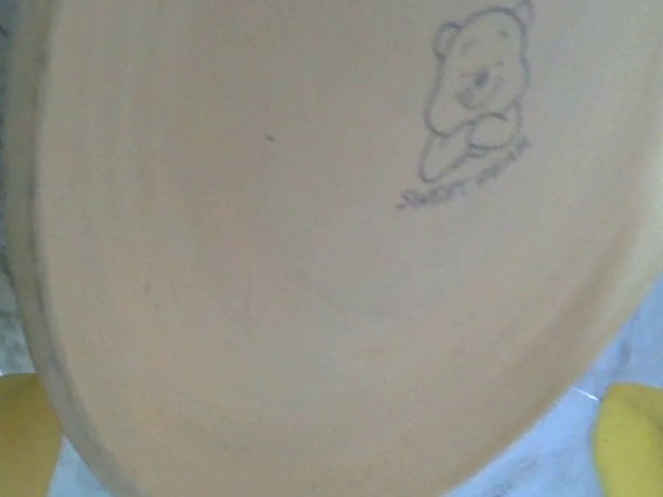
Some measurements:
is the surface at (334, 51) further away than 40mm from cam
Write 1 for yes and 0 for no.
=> 1
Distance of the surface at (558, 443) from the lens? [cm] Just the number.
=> 32.0
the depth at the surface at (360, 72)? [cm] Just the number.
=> 11.2
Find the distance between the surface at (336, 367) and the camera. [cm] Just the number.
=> 14.7
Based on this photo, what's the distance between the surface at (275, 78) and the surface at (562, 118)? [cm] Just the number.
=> 9.3
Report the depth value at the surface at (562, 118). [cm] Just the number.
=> 16.3
